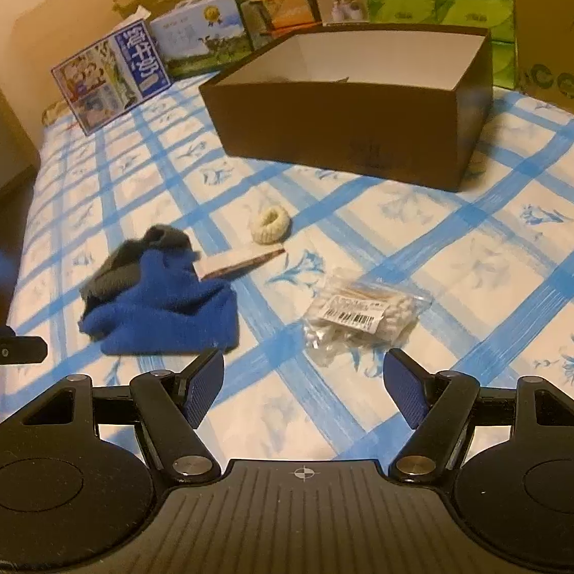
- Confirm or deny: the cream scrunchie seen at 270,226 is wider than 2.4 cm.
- Yes.
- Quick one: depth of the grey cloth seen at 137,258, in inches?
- The depth is 13.9 in.
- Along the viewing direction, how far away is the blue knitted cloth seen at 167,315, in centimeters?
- 32.5 cm from the camera.
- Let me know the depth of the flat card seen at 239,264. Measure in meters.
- Close to 0.366 m.
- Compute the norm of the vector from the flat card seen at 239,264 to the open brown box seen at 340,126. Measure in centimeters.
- About 18.3 cm, straight-line.
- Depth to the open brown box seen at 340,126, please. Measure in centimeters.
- 39.5 cm.
